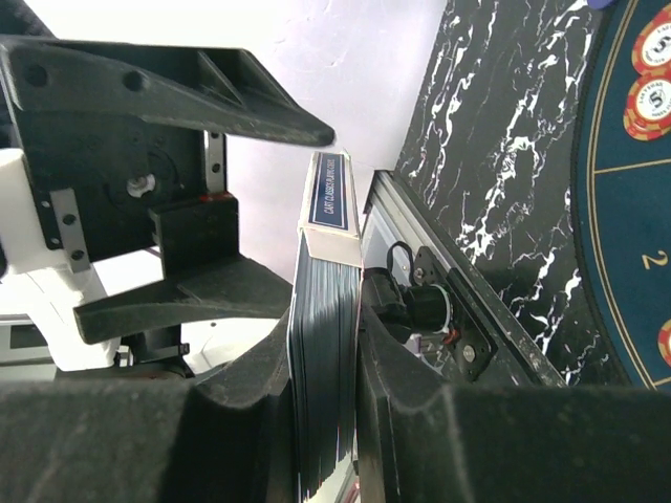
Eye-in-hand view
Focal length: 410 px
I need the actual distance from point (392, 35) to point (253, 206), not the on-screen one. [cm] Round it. approximately 36 cm
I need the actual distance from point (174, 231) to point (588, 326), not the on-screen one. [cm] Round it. approximately 34 cm
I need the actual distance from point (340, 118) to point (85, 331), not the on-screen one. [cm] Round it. approximately 55 cm
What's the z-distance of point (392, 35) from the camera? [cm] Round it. approximately 60 cm
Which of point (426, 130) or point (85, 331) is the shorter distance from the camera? point (85, 331)
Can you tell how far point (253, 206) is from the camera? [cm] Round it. approximately 74 cm
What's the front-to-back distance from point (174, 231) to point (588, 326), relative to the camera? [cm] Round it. approximately 12 cm
